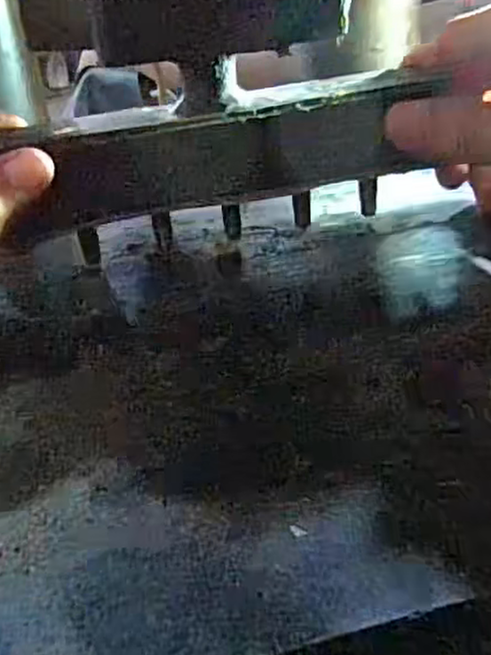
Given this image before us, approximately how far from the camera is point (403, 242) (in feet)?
0.80

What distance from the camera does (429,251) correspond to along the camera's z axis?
0.23 metres

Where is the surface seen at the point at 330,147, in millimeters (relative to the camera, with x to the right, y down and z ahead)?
(30, -63, 237)

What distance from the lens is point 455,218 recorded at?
26.0 centimetres

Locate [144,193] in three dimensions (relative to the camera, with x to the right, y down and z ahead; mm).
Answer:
(-35, -46, 229)

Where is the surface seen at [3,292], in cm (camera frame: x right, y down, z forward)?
(-7.3, -1.1, 20.4)

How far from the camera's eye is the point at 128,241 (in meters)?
0.23

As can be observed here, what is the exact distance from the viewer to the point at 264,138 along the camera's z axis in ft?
0.77

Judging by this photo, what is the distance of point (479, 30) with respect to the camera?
0.707 feet

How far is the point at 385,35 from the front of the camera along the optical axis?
0.30 m

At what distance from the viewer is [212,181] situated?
23.5 centimetres

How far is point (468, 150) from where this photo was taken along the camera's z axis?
0.21 meters
